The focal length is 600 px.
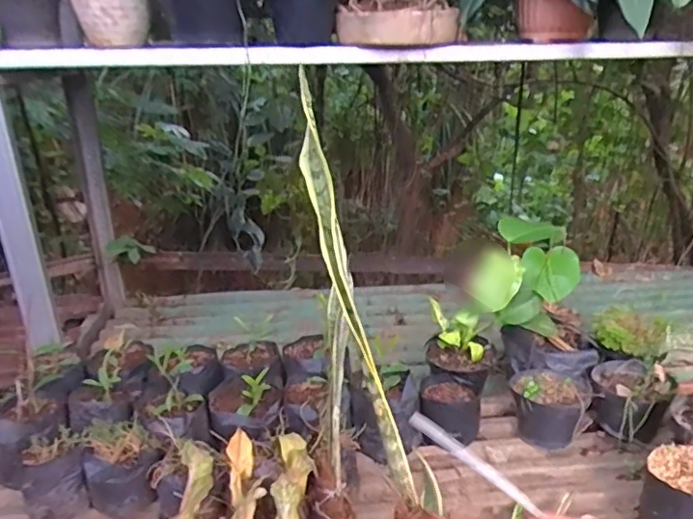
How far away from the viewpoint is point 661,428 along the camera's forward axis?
1252 mm

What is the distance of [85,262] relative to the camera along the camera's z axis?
1950 mm

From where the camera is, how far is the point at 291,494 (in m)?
0.946

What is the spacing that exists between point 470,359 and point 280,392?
0.444 m

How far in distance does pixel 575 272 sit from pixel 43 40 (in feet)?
4.260

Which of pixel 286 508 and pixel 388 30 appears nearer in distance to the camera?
pixel 286 508

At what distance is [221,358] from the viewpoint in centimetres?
137.0

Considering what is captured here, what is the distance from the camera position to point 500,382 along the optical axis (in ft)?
4.856

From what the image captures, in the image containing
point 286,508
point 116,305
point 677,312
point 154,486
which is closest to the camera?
point 286,508

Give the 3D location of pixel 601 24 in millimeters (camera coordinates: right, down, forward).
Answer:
(613, -562, 1435)

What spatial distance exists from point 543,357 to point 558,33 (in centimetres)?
72.7

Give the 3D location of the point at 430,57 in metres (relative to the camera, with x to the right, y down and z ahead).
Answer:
(0.181, -0.430, 1.289)

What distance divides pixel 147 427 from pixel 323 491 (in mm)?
364

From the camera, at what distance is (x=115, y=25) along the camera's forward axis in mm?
1295

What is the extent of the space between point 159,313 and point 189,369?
0.701 meters

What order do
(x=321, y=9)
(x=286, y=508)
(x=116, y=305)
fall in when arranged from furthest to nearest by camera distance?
(x=116, y=305)
(x=321, y=9)
(x=286, y=508)

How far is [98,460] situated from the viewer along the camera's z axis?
108.9 cm

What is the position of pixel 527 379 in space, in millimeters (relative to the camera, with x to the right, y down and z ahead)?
(379, 252, 1228)

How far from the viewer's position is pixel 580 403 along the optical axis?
1.187 m

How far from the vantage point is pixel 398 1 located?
1.384m

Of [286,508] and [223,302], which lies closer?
[286,508]

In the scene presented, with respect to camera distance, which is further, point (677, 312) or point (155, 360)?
point (677, 312)

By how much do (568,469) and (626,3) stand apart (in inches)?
35.17
